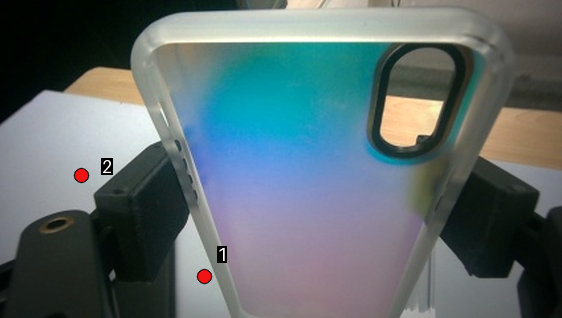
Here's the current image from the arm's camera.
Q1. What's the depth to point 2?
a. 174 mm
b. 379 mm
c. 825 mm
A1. b.

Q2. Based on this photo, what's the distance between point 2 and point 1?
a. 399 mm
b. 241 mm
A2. b.

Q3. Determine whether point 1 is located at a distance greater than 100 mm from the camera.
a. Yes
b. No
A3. a.

